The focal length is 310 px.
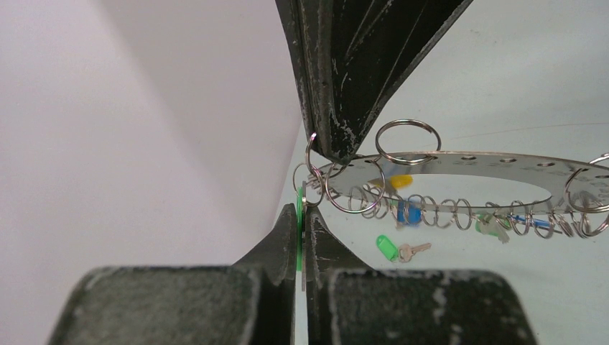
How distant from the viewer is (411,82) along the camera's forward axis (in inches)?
21.36

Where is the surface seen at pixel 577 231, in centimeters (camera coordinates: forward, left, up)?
(30.5, -27.0, -5.9)

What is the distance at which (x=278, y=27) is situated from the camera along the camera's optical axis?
0.765 meters

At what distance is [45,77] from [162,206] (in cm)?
29.4

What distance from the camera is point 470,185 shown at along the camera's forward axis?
1.325ft

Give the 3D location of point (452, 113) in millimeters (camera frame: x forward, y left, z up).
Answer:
(459, -217, 88)

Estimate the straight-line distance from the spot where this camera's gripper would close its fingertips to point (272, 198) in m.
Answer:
0.625

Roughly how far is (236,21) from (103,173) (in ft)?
1.411

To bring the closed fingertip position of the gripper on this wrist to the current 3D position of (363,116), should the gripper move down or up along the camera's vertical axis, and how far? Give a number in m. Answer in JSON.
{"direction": "up", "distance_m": 0.039}

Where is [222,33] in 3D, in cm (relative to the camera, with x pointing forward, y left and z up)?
(68.4, 18.8, 31.0)

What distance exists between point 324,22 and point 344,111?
0.030 meters

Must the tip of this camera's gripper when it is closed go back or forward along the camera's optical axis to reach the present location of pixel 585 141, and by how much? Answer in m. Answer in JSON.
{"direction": "forward", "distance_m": 0.174}

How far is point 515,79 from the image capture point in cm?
40.2

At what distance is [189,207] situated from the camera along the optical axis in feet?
2.143

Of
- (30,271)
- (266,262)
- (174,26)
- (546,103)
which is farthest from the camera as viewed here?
(174,26)

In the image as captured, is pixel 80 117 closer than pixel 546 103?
No

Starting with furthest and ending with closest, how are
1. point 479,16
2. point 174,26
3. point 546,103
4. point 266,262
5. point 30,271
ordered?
point 174,26 → point 30,271 → point 479,16 → point 546,103 → point 266,262

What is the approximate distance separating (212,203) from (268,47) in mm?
397

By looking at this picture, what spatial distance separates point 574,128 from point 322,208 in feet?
1.355

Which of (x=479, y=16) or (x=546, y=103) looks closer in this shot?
(x=546, y=103)

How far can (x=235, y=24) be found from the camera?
700 mm

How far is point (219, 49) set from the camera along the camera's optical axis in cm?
68.1

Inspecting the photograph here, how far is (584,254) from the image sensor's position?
297 mm

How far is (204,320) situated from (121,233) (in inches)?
25.84

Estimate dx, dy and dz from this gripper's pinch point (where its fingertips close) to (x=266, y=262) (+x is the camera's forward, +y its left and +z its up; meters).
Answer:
(-0.069, 0.009, -0.004)

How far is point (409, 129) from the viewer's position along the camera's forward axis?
0.514m
